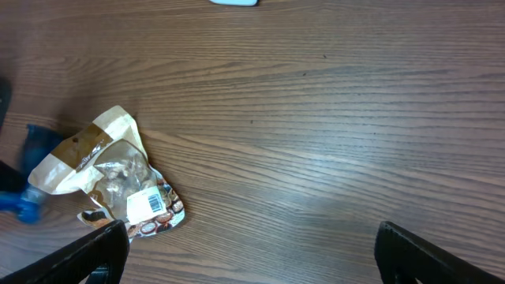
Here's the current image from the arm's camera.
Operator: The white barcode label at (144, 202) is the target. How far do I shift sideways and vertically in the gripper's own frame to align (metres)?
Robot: left by 0.15 metres, down by 0.15 metres
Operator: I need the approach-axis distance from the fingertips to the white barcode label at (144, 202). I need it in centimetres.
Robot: 21 centimetres
